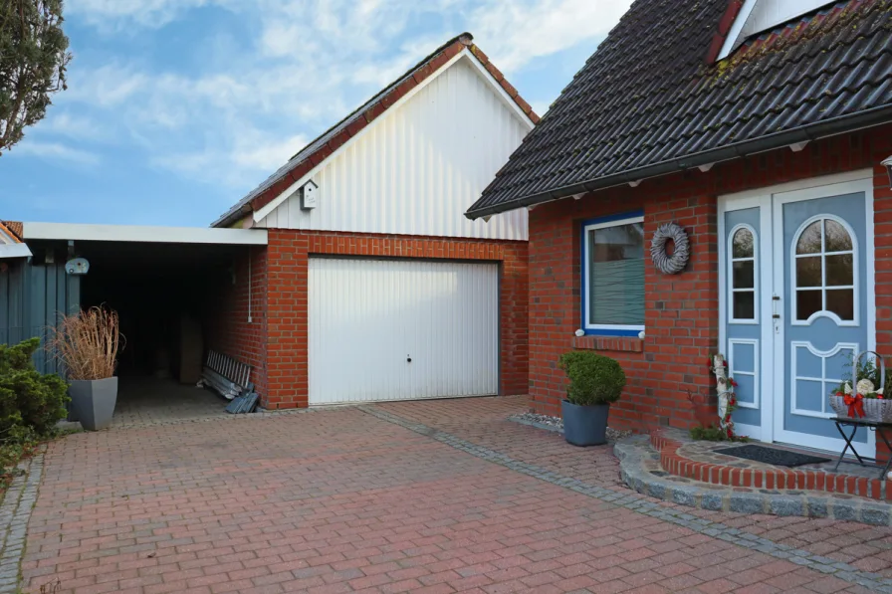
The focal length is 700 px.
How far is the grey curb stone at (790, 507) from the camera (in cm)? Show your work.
Edge pixels: (768, 513), (807, 514)
Real size ≈ 27.1 cm
Size in the image = √((807 − 768)² + (514 − 513)²) = 39 px
Depth = focal length × real size ÷ size in the image = 700 × 27.1 ÷ 39 = 486.4 cm
